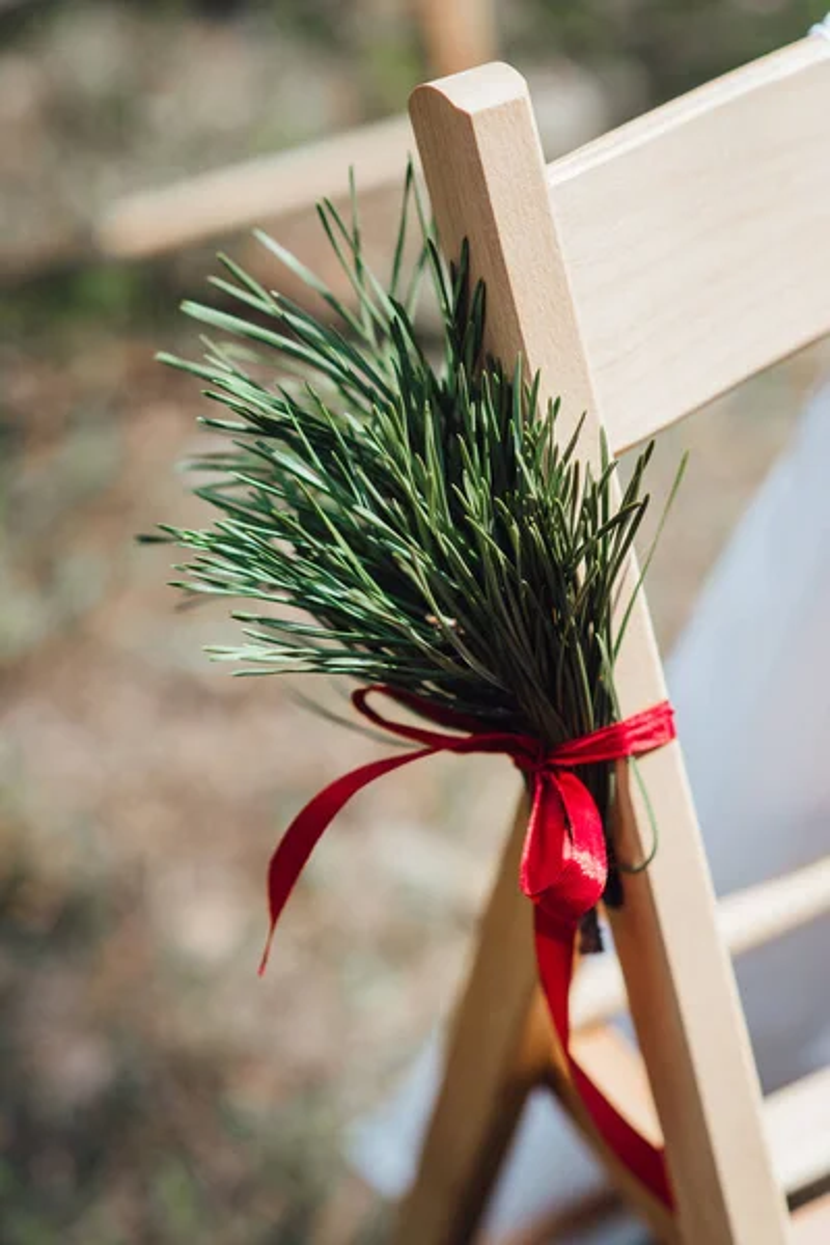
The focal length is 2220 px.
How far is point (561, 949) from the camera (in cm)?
58.9
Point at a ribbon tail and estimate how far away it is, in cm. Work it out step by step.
Pixel: (586, 1088)
Endpoints: (536, 907), (669, 1206)
Apparent size = √((669 - 536)² + (1206 - 907)²) = 327 px
Actual size ≈ 9.4 cm
Depth = focal length × actual size / apparent size = 2220 × 9.4 / 327 = 63.8 cm
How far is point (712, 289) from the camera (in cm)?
53.7
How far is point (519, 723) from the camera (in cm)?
56.4
